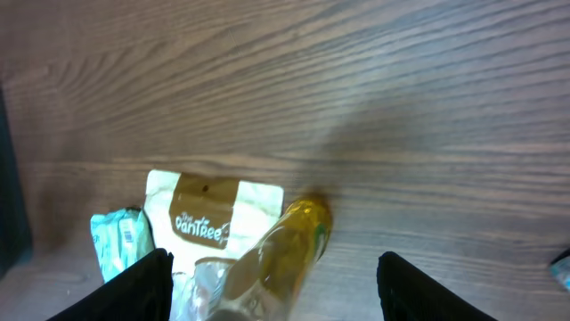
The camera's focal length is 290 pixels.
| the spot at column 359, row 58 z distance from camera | 23.2cm |
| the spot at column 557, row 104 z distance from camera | 19.3cm |
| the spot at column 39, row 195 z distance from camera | 40.4cm |
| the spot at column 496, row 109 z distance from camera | 20.5cm |
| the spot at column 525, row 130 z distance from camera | 20.1cm |
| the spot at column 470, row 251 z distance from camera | 22.6cm |
